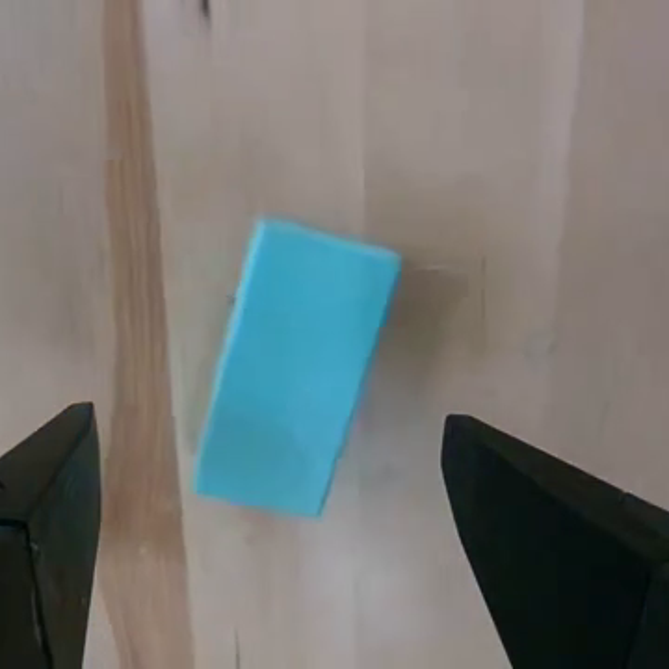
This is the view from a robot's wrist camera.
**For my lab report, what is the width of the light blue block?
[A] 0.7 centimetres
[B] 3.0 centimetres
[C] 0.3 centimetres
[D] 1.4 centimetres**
B

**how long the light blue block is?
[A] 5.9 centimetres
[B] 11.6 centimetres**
A

